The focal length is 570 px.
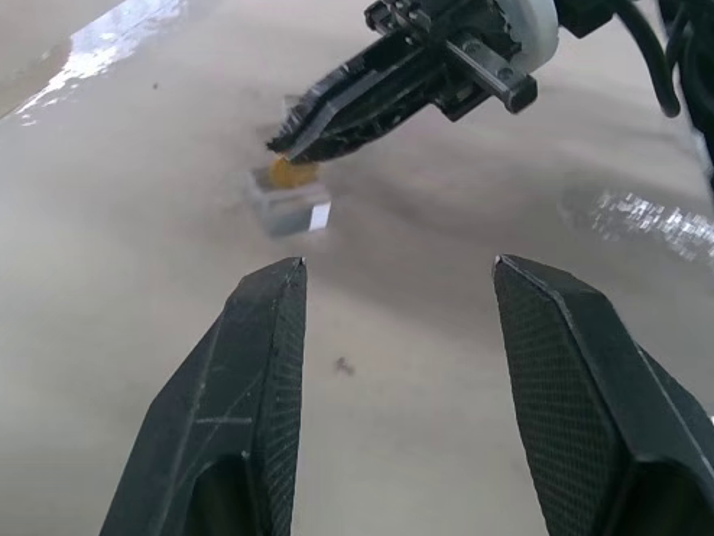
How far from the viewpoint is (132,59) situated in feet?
1.089

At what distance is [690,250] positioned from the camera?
0.298 meters

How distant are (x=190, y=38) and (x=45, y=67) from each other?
0.294 feet

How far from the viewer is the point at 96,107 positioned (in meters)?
0.296

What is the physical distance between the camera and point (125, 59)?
0.330m

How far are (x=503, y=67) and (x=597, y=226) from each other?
12.7 cm

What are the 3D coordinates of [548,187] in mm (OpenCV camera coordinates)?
(105, -45, 315)

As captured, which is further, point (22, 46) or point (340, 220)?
point (22, 46)

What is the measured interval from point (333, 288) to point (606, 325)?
170 mm

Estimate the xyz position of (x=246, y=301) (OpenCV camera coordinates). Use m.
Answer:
(-0.015, 0.004, 0.078)

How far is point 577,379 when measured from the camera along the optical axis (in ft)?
0.223

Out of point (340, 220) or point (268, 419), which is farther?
point (340, 220)

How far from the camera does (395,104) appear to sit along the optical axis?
0.762ft

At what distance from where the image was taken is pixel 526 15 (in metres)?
0.218

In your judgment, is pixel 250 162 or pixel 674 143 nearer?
pixel 250 162

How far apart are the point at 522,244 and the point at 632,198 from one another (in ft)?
0.304

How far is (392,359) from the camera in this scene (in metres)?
0.217
